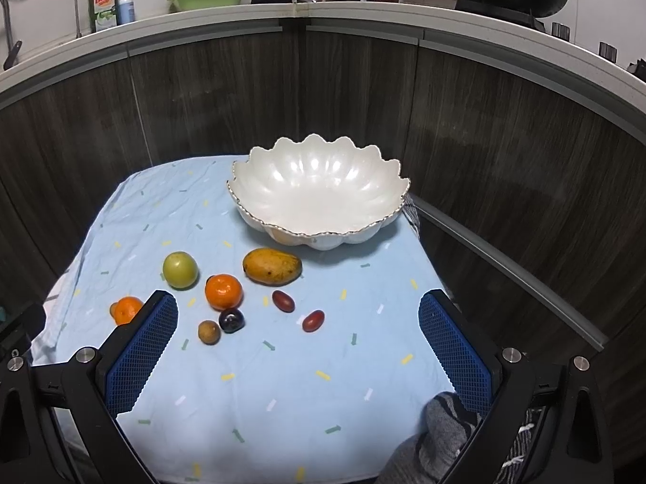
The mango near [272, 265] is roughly 47 millimeters across.
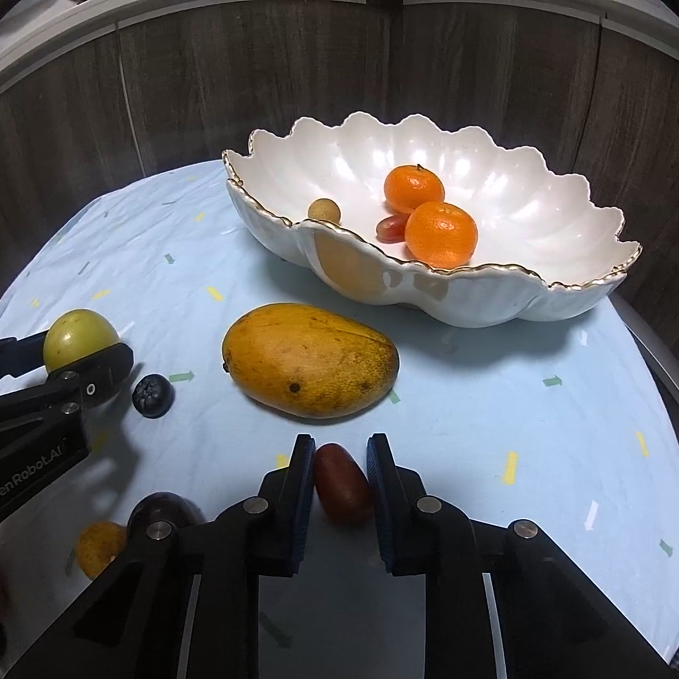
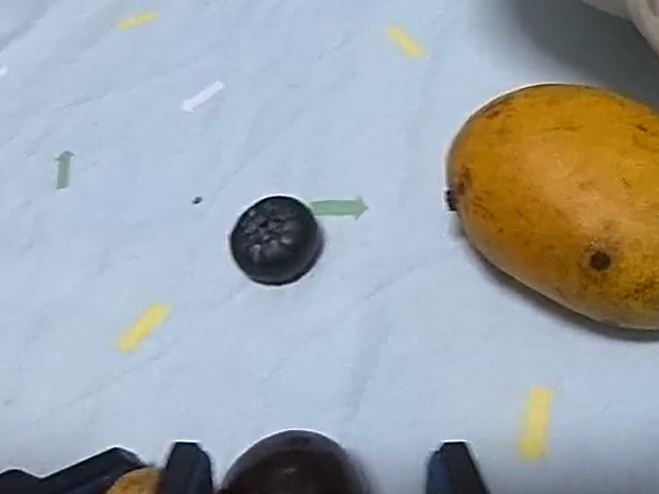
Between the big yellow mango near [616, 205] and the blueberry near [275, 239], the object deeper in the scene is the blueberry.
